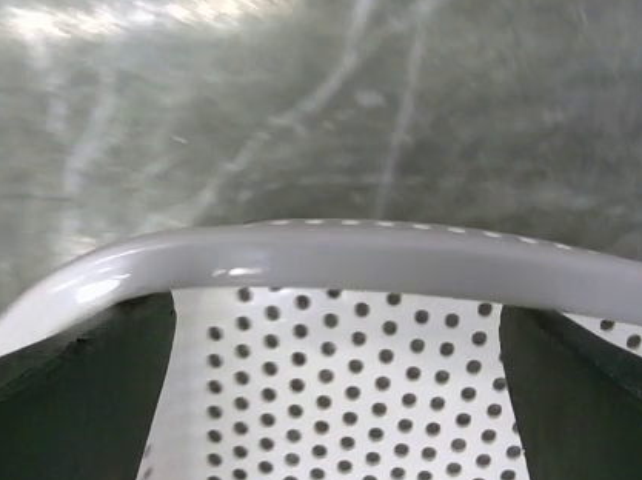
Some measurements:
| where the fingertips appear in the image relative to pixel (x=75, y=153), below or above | below |
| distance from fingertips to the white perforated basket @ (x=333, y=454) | 9 cm |
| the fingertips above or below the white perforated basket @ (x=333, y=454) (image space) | above |
